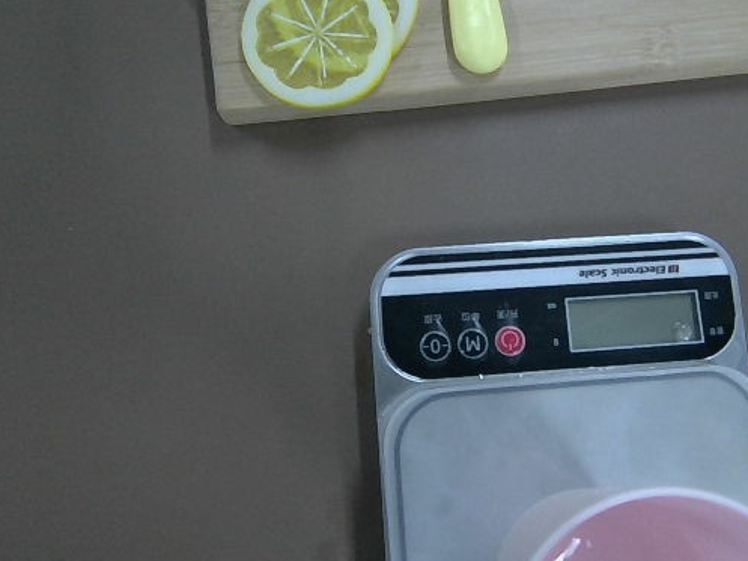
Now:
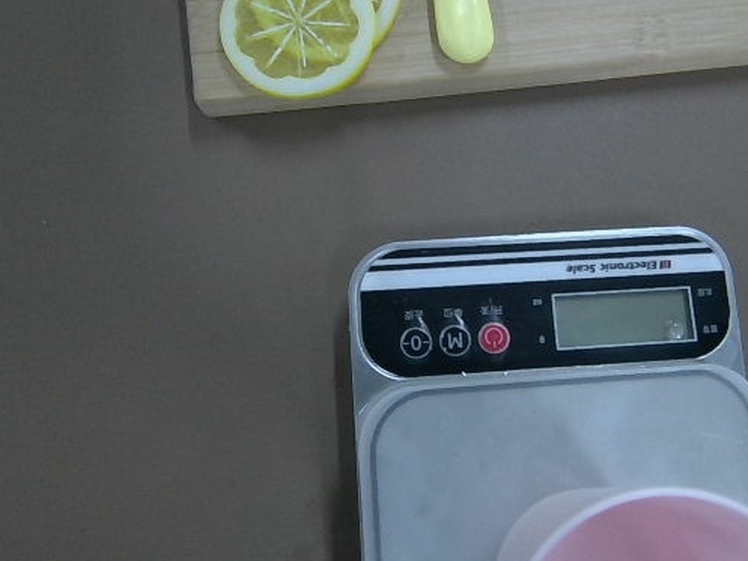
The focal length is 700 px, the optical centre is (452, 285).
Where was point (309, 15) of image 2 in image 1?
[328, 27]
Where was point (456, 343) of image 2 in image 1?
[474, 346]
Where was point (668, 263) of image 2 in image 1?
[676, 268]
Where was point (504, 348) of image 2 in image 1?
[520, 350]
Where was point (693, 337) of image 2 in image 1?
[700, 339]
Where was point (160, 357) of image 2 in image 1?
[186, 359]
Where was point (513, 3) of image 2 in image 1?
[526, 14]
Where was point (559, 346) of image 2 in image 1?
[572, 348]
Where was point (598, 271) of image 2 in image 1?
[609, 276]
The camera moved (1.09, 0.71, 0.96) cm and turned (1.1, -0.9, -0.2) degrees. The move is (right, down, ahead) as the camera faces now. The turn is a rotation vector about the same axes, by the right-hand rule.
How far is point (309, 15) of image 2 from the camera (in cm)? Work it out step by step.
Match in image 1: (328, 27)
Lens distortion: small
Without the rotation = (328, 27) rotated by (-1.1, 0.9, 0.2) degrees = (341, 42)
Shift in x = 341 - 309 = 32 px
Pixels from centre = 341 - 452 = -111 px
Depth = (focal length * move right - pixels from centre * move ahead) / shift = (700 * 1.09 - (-111) * 0.96) / 32 = (763 - (-106.56)) / 32 = 869.56 / 32 = 27.2 cm
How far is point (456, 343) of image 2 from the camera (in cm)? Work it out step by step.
Match in image 1: (474, 346)
Lens distortion: small
Without the rotation = (474, 346) rotated by (-1.1, 0.9, 0.2) degrees = (485, 360)
Shift in x = 485 - 456 = 29 px
Pixels from centre = 485 - 452 = 33 px
Depth = (focal length * move right - pixels from centre * move ahead) / shift = (700 * 1.09 - 33 * 0.96) / 29 = (763 - 31.68) / 29 = 731.32 / 29 = 25.2 cm
